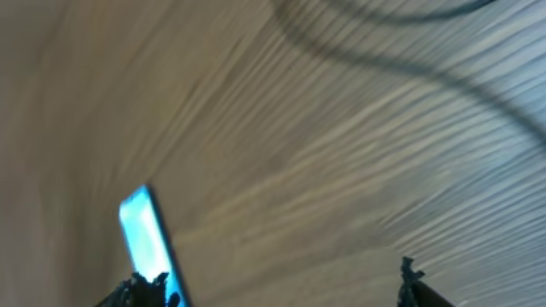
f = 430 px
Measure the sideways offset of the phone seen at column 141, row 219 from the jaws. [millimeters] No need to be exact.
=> Left: 166mm
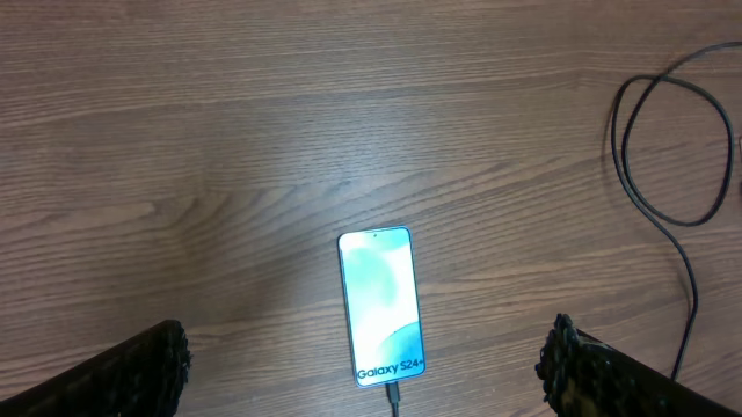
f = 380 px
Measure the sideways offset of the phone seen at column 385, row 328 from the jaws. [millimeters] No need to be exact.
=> Right: 14mm
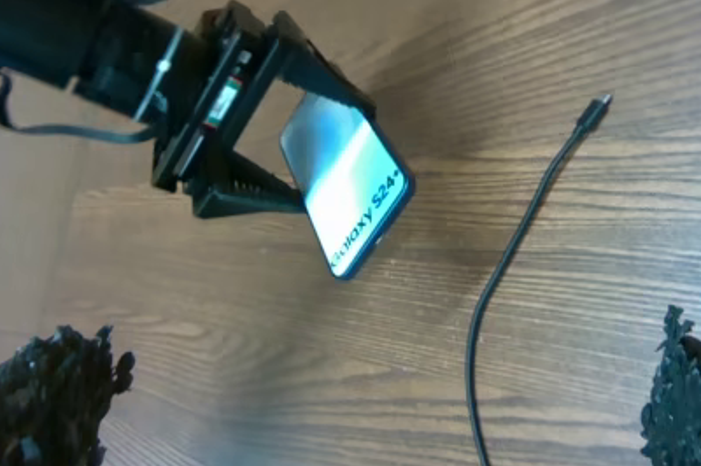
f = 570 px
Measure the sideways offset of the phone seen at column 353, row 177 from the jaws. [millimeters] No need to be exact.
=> Left: 20mm
